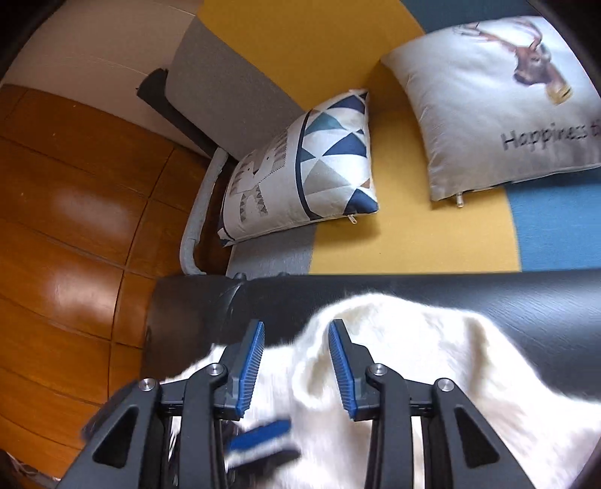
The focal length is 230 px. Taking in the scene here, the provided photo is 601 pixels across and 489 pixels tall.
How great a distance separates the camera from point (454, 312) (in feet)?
0.302

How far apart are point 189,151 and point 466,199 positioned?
1.404 m

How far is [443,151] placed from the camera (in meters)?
0.242

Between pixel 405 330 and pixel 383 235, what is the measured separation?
0.889 feet

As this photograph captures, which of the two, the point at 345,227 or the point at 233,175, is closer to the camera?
the point at 345,227

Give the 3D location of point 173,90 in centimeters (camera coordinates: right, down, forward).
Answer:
(-41.0, -57.5, 53.0)

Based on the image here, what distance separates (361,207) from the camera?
34.8 cm

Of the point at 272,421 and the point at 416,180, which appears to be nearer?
the point at 272,421

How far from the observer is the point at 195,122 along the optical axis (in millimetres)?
646

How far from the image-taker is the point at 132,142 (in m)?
0.922

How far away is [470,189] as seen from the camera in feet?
0.802

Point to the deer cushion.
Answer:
(495, 101)

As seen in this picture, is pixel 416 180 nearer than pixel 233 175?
Yes

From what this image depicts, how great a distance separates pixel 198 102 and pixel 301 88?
14.01 inches

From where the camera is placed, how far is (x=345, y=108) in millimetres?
384

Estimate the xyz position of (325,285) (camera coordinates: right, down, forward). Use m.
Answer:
(0.024, 0.019, 0.183)

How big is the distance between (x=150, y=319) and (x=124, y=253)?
39.8cm

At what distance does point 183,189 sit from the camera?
115.6cm
